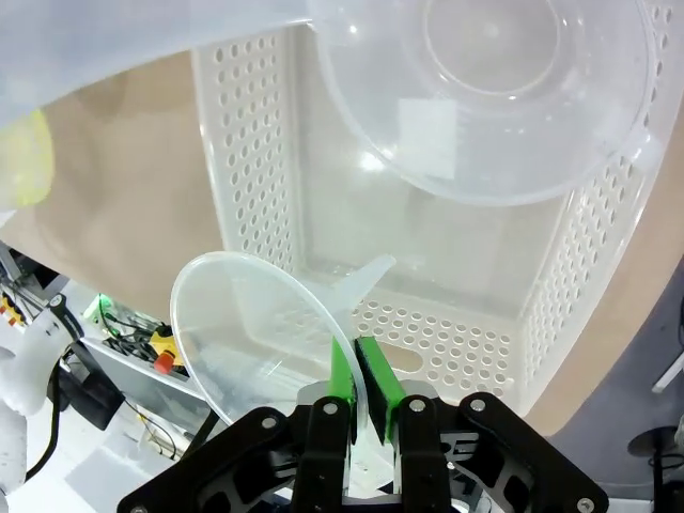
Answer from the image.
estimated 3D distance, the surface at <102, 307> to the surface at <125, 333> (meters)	0.104
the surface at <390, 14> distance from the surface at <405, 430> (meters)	0.207
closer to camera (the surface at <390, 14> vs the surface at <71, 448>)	surface at <390, 14>
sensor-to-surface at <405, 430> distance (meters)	0.101
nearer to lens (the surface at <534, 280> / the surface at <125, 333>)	surface at <534, 280>
